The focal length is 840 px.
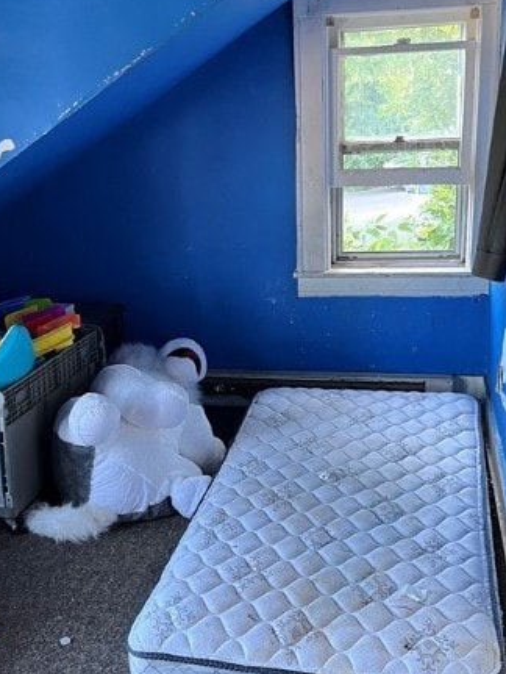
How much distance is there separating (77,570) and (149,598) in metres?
0.40

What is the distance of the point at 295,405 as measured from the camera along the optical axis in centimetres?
309

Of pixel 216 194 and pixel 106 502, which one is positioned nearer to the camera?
pixel 106 502

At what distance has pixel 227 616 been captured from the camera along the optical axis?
1855 millimetres

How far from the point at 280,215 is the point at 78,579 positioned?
5.37ft

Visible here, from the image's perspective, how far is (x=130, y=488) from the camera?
2597mm

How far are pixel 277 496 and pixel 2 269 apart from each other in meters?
1.76

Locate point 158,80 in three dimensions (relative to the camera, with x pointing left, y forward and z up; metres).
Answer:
(0.30, 2.69, 0.79)

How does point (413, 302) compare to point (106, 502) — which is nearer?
point (106, 502)

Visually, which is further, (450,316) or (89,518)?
(450,316)

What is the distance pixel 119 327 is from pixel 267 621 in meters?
1.79

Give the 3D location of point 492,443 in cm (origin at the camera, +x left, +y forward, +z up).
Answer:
(-83, 291, -37)

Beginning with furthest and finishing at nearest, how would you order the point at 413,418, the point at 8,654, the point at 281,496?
the point at 413,418 → the point at 281,496 → the point at 8,654

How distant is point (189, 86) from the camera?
3.27 m

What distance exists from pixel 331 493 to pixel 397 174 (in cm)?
136

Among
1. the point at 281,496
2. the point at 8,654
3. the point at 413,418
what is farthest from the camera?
the point at 413,418

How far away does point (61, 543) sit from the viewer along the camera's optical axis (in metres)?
2.53

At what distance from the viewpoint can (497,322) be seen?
2.95m

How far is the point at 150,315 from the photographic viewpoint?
3528 millimetres

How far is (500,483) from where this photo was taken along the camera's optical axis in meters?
2.64

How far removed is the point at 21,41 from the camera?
7.22 ft

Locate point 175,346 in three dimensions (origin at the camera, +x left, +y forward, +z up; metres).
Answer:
(0.30, 3.27, -0.04)

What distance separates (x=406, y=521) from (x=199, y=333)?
147 cm
